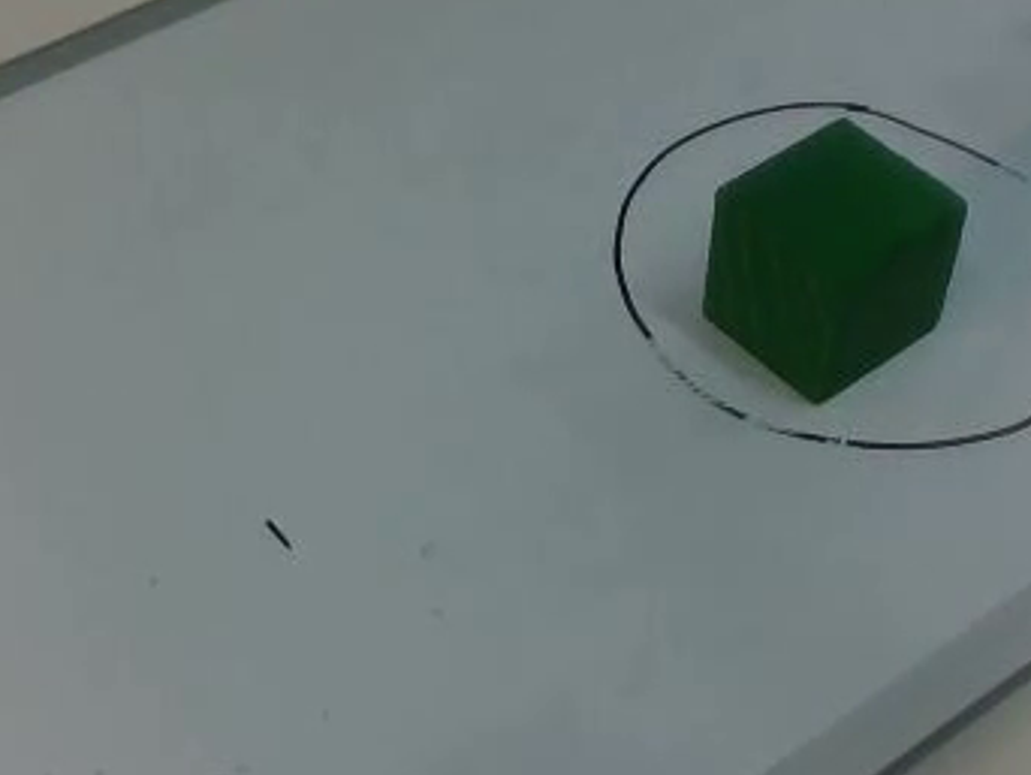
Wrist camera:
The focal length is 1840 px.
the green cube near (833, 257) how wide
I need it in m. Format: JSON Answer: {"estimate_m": 0.073}
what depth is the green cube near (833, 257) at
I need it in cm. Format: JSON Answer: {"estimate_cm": 49.9}
